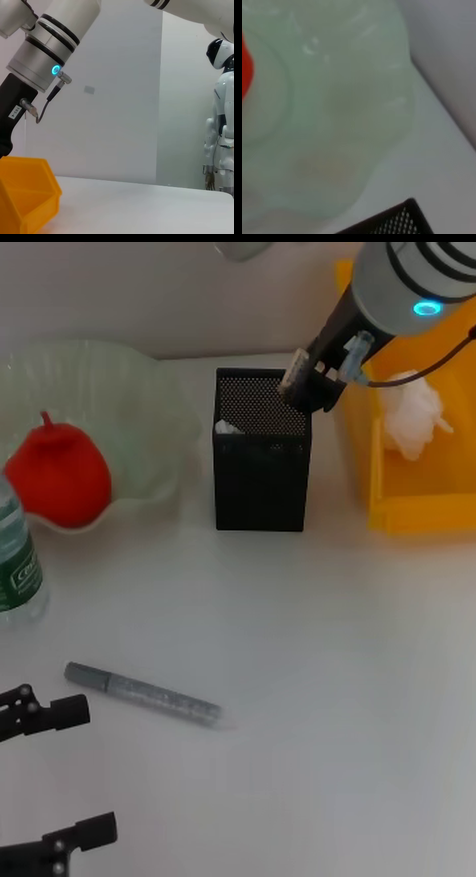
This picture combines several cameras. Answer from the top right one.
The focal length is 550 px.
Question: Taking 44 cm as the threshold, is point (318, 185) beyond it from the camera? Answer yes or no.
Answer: no

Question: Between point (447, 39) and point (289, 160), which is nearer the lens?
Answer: point (289, 160)

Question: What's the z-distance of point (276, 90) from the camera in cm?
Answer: 35.3 cm

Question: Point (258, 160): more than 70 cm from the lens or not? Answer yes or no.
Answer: no

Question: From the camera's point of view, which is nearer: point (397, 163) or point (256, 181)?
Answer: point (256, 181)

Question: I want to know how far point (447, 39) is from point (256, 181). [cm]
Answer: 16.8 cm

